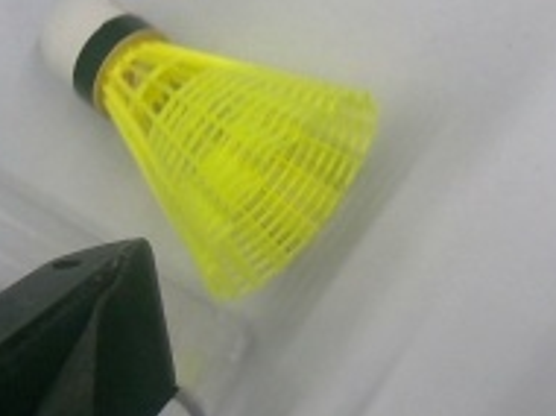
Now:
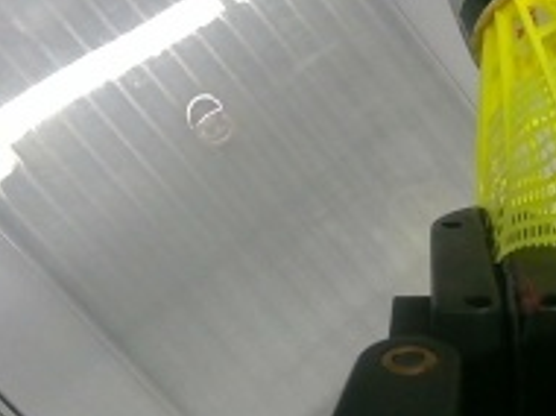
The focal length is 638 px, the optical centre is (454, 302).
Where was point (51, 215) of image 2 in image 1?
out of view
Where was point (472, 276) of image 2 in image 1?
on the gripper
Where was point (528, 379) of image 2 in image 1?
moved
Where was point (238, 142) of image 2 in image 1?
out of view
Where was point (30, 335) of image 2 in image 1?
out of view
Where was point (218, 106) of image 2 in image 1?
out of view
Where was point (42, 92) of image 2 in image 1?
out of view
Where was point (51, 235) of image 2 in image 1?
out of view
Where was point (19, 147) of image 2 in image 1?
out of view
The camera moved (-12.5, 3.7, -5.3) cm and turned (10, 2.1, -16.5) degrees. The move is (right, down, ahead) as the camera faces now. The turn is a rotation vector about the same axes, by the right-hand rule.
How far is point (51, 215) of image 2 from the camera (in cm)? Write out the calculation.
Match in image 1: out of view, so can't triangulate
Depth by eye ≈ 20.9 cm
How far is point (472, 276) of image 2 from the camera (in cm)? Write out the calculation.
Match in image 1: it moves with the camera, so can't triangulate
Depth by eye ≈ 9.8 cm
